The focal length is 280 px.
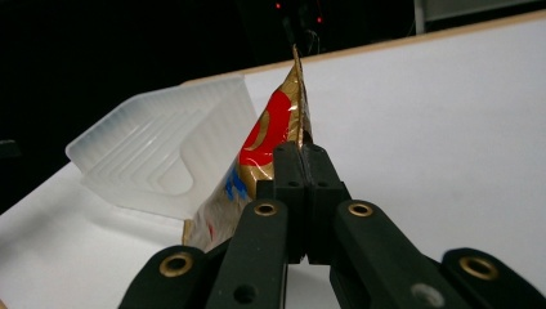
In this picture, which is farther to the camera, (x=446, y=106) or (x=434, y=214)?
(x=446, y=106)

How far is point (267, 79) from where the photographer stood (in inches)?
20.38

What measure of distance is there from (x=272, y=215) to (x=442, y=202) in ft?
0.59

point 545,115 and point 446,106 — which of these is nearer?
point 545,115

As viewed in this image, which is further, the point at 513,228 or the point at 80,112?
the point at 80,112

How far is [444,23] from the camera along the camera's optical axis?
1.44m

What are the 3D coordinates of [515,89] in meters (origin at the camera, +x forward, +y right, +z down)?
(0.256, 0.224, -0.060)

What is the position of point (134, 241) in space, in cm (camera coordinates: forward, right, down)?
(30.3, -15.0, 9.5)

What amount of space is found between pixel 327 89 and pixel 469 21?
1453 mm

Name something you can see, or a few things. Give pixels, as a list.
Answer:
- packet (271, 138)

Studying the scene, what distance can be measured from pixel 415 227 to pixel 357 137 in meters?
0.12

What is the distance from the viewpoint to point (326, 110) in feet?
1.17

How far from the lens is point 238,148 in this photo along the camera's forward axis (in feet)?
0.96

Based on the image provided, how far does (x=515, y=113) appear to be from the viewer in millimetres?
234

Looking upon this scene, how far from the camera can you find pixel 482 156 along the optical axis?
21.6 cm

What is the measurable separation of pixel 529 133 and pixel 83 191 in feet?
1.87

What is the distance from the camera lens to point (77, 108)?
113.0 centimetres

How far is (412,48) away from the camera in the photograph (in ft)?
1.29
